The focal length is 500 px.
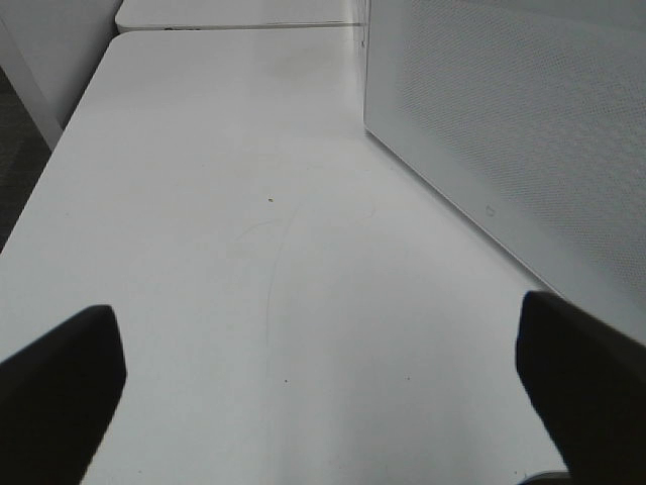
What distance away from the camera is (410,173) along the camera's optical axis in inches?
20.23

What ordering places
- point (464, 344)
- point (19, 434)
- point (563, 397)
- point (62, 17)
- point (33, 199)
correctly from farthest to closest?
point (62, 17), point (33, 199), point (464, 344), point (563, 397), point (19, 434)

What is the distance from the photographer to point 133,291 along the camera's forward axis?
1.419 feet

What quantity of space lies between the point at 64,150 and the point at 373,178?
1.125 ft

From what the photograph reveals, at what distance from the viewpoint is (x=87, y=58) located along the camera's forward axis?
0.669 meters

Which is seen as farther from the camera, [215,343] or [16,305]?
[16,305]

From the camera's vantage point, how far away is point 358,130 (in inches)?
22.04

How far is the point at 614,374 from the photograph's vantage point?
0.286ft

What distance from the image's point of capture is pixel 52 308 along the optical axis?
42.4cm

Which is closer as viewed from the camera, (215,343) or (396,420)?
(396,420)

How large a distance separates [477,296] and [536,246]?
0.062 meters

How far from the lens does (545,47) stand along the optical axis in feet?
1.028

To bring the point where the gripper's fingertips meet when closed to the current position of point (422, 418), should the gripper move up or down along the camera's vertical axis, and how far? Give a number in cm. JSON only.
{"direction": "down", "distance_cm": 10.9}

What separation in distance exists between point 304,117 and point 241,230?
0.578 feet

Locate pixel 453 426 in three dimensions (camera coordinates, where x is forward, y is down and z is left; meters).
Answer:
(0.351, 0.144, -0.093)

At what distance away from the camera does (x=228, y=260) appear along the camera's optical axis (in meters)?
0.450

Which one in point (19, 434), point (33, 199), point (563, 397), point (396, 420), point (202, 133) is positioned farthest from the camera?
point (202, 133)

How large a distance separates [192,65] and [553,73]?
476 millimetres

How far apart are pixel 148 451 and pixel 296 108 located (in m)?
0.389

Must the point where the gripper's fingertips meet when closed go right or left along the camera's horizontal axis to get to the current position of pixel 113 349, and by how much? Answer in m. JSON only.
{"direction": "left", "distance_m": 0.048}

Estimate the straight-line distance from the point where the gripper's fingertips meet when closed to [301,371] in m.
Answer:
0.273

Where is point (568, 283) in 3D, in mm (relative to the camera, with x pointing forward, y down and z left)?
(390, 49, -193)

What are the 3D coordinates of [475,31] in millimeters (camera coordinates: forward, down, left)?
(355, -133, -109)

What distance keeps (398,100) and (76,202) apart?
1.096 feet

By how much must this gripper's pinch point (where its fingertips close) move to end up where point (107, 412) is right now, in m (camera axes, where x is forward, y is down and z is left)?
(-0.007, 0.012, 0.048)

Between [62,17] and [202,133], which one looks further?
[62,17]

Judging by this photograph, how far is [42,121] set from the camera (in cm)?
60.0
